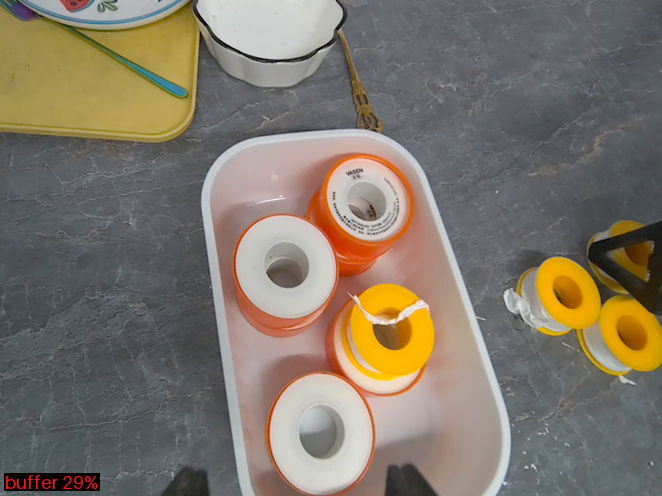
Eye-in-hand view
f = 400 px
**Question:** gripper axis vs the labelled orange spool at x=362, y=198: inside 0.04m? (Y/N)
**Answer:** N

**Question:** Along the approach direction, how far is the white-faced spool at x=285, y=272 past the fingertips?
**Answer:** 0.190m

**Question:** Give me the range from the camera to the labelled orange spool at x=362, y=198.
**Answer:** 0.305m

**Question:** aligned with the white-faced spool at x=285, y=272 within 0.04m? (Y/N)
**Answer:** N

